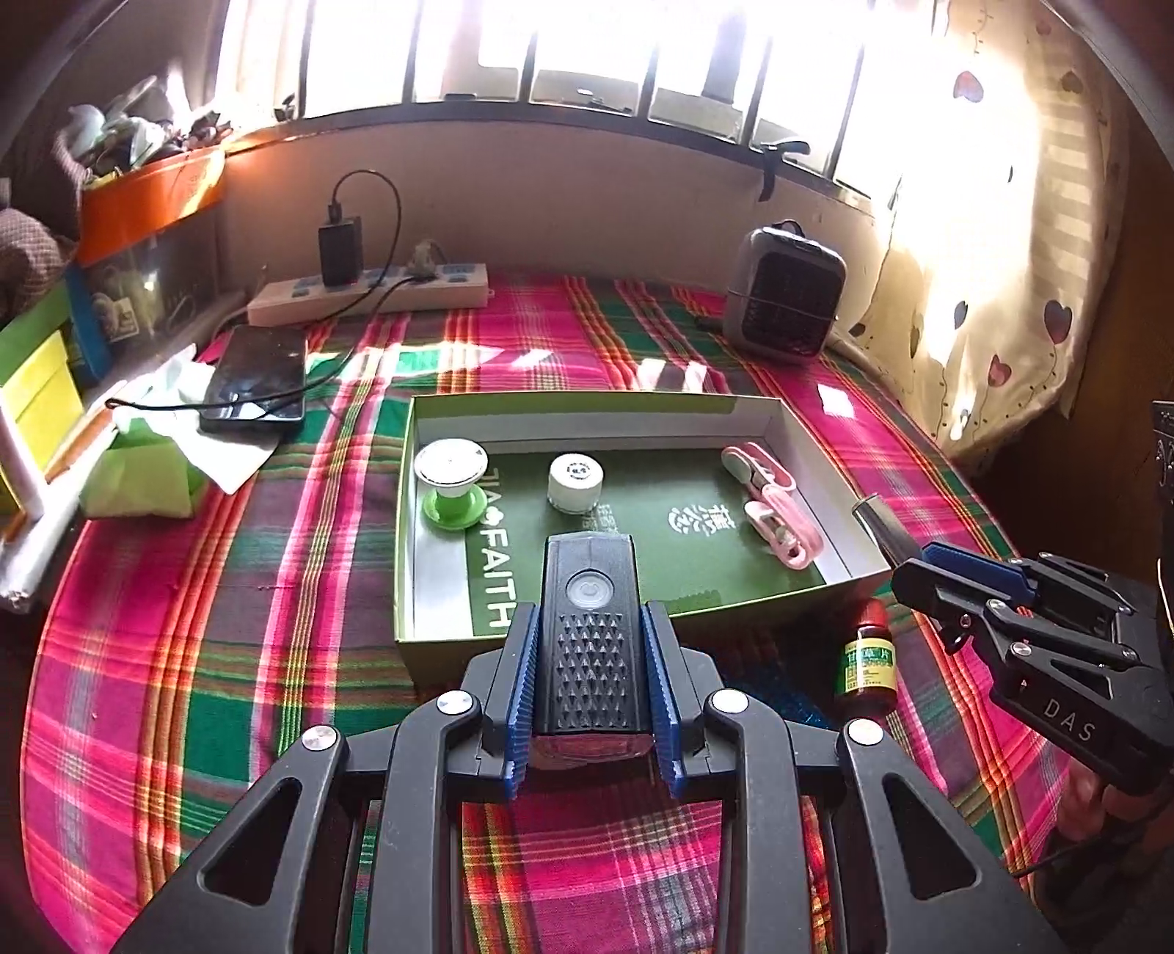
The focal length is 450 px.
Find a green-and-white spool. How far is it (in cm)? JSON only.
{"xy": [452, 484], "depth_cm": 19.3}
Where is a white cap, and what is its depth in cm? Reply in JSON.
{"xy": [575, 481], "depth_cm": 22.5}
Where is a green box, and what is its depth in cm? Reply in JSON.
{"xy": [433, 646], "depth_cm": 14.0}
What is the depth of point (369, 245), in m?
0.45
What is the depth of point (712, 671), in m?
0.09
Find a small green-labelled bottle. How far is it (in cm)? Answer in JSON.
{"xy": [869, 657], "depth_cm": 16.5}
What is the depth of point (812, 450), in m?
0.27
